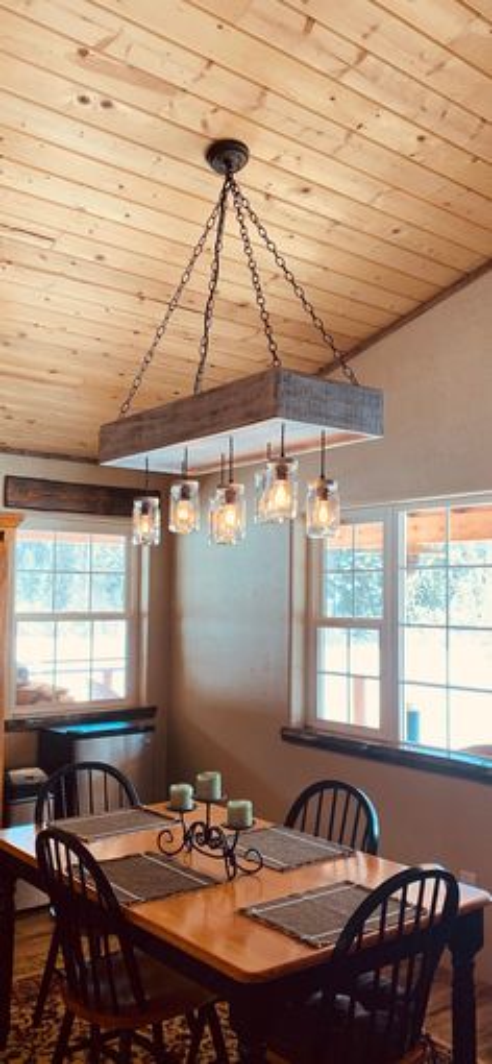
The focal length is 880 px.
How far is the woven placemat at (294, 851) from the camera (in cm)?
282.6
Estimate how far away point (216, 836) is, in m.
2.77
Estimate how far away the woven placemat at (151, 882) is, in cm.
250.4
